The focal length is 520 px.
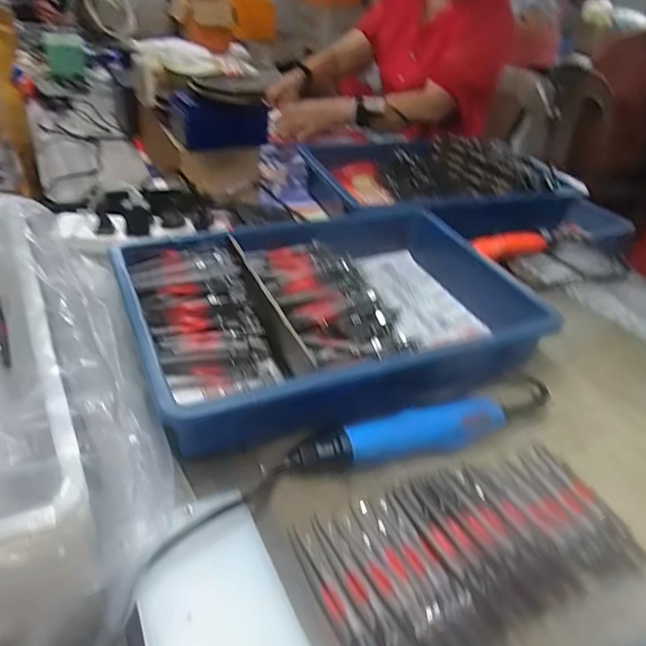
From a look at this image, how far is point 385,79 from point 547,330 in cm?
96.3

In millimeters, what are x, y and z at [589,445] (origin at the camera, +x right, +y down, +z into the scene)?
(271, 124, 527)

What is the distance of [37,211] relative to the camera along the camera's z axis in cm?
59.3

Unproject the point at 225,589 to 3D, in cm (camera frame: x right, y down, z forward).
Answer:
(-6.6, 18.0, 35.0)

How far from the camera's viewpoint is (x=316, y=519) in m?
0.417

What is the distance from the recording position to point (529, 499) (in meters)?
0.441

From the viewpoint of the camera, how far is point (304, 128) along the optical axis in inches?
47.35

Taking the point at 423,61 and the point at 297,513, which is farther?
the point at 423,61

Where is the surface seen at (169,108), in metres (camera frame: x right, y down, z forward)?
(-0.245, -0.342, 0.827)

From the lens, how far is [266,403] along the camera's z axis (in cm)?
41.9

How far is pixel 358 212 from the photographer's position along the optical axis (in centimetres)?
73.9

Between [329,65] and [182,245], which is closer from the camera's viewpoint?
[182,245]

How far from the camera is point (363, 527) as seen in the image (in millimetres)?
405

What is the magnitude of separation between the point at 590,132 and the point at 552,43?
1.152 feet

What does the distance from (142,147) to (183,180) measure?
34.5 centimetres

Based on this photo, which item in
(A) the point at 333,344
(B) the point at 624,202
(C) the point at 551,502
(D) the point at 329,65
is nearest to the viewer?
(C) the point at 551,502

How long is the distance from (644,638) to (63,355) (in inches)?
17.87

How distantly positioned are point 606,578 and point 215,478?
0.308 metres

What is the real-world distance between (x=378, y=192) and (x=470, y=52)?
0.563m

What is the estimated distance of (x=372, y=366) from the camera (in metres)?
0.466

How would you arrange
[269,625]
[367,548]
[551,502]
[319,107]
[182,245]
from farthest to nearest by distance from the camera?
[319,107] → [182,245] → [551,502] → [367,548] → [269,625]

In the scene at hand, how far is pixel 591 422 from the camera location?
1.818 feet

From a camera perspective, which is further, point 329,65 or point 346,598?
point 329,65
